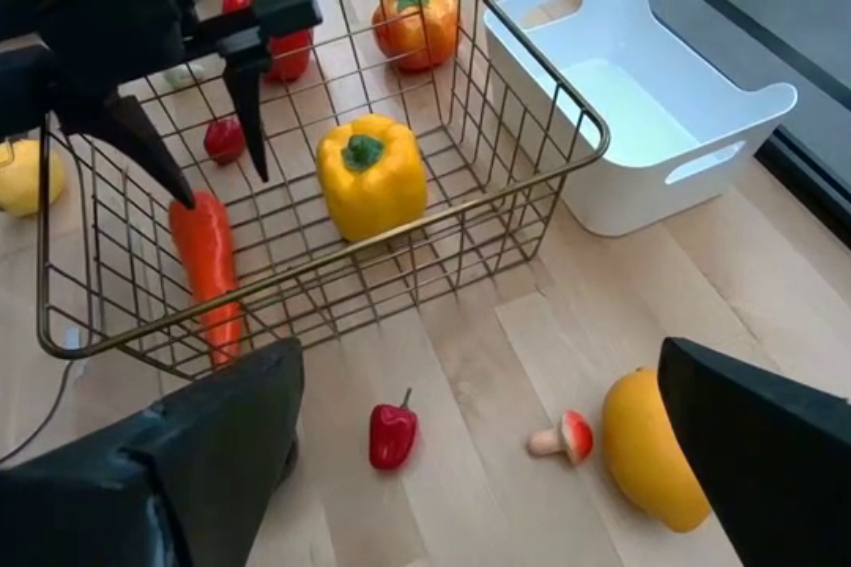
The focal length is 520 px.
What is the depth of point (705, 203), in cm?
38.0
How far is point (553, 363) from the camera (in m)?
0.33
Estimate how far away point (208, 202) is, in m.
0.36
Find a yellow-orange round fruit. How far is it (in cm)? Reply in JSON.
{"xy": [643, 455], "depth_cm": 25.5}
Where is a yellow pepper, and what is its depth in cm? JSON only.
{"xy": [371, 155], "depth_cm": 32.7}
